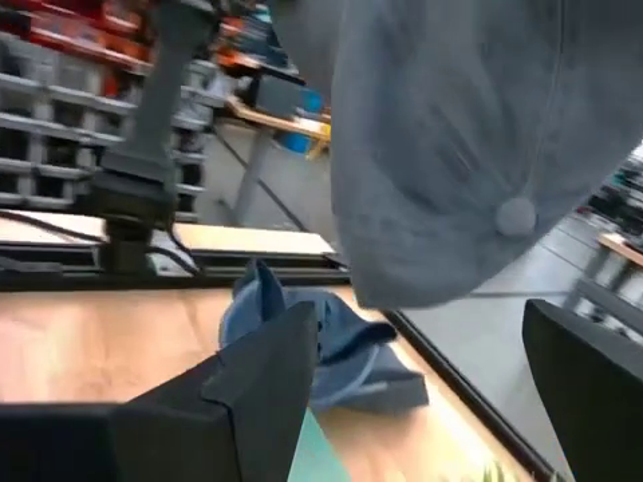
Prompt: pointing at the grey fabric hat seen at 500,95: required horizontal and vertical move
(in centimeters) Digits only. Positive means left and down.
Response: [-3.9, -5.1]

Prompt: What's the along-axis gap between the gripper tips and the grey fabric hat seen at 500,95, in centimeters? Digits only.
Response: 8.5

